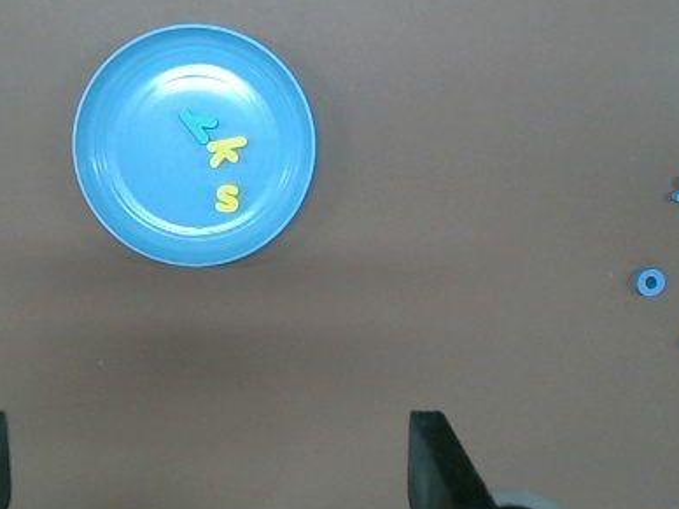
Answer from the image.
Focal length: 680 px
the blue plate at pixel (191,126) fingertip range: 41.5cm.
